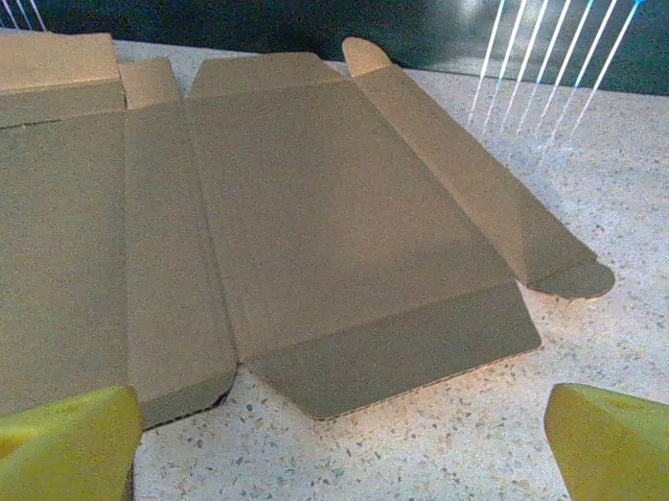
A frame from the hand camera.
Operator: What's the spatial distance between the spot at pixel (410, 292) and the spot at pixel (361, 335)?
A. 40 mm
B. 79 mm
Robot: A
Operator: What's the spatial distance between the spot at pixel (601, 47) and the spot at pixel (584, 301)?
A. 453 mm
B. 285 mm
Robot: B
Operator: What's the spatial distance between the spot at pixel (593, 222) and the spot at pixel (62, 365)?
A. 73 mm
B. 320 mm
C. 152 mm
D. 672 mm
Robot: B
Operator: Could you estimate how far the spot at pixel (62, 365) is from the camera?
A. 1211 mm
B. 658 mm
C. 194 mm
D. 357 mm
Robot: C
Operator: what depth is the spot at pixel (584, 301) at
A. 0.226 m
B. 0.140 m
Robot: A
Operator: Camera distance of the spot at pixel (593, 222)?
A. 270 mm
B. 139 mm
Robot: A
